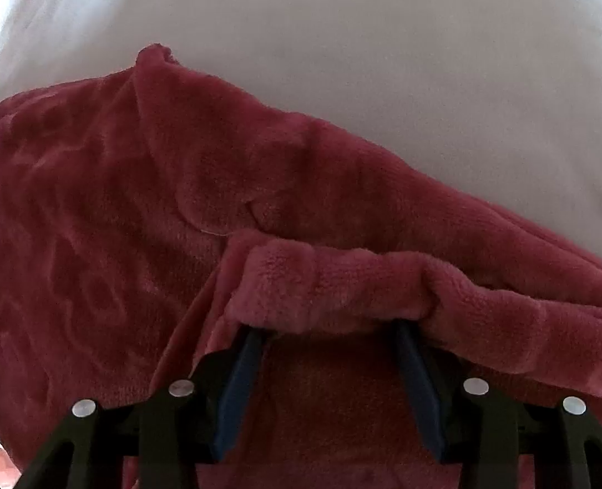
How far away from the viewer does the crimson fleece pants at x=119, y=228 sit? ~13.3 cm
What's the depth to point x=388, y=222? ~11.2 cm
Looking at this photo, what's the depth of point x=522, y=25? ~12.4 cm
between point x=444, y=334 and point x=119, y=159 which is further from camera point x=119, y=159
Does point x=120, y=6 appear closer to the camera than point x=441, y=15 in this picture? Write 1 for yes and 0 for no. 0
Any idea how far point x=441, y=15 is from the white bed at x=385, y=39? ~3.7 cm
Roughly how far is point x=120, y=6 from the crimson fleece pants at x=119, y=228 in the actual scene? ~17.1 cm
